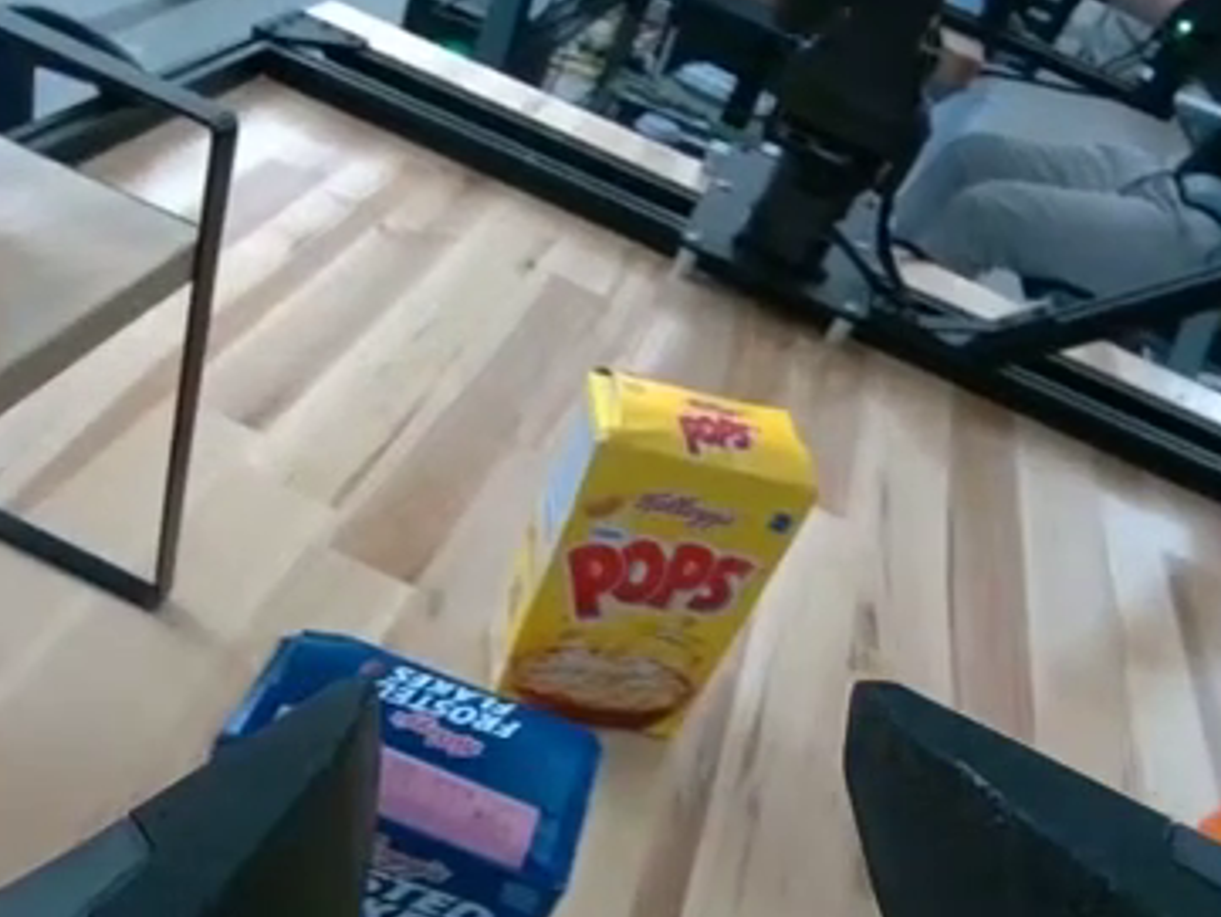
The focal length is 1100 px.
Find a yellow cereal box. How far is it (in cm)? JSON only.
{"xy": [681, 468], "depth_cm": 32.8}
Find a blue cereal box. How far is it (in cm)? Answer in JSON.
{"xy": [488, 773], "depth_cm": 21.5}
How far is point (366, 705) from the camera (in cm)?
10.0
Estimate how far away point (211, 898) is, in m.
0.064
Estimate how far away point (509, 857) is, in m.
0.208
